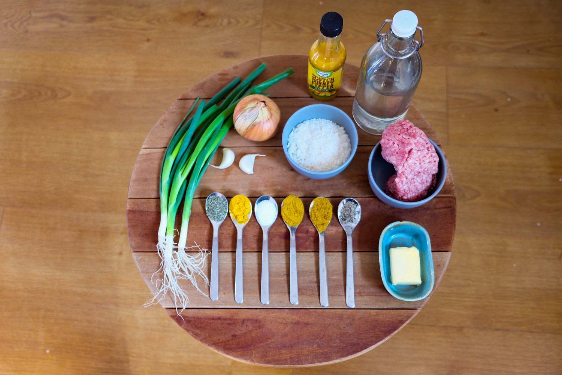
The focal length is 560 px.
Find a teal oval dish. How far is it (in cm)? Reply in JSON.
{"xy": [407, 240], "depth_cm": 72.5}
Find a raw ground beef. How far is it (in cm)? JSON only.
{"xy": [409, 161], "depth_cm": 66.1}
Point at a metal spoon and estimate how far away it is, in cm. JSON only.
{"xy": [350, 248], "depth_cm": 71.7}
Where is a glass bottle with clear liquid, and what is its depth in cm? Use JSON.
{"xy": [389, 75], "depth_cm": 70.4}
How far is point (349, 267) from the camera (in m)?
0.709
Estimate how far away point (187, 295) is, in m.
0.717
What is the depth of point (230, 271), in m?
0.724
